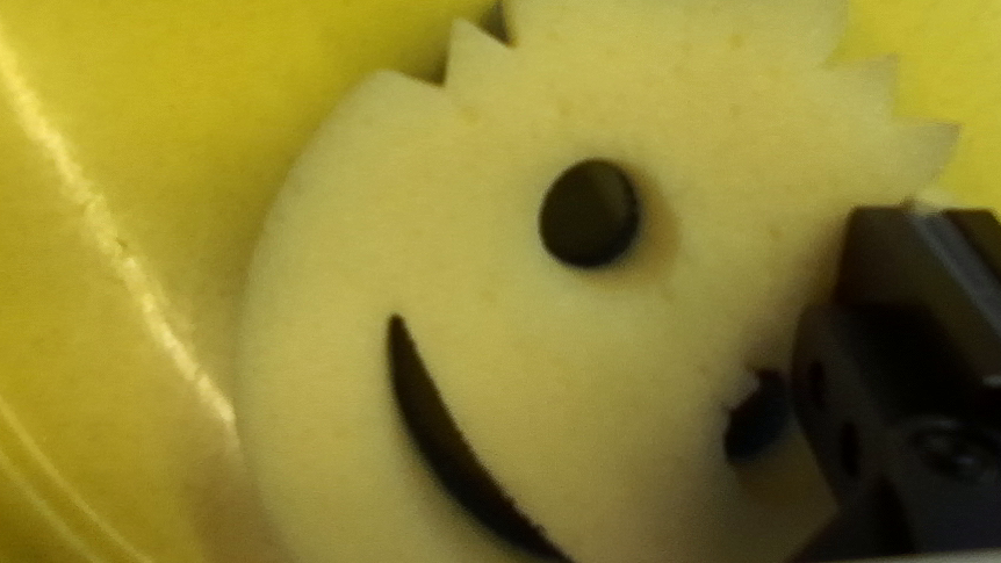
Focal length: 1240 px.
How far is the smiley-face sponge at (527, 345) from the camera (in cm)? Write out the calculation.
Physical size ≈ 9.6 cm
Edges: (276, 528), (896, 78)
Apparent size = √((896 - 276)² + (528 - 78)²) = 766 px
Depth = focal length · physical size / apparent size = 1240 · 9.6 / 766 = 15.5 cm
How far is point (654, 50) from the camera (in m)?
0.154
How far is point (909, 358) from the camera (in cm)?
13.3
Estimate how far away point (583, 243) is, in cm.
16.9
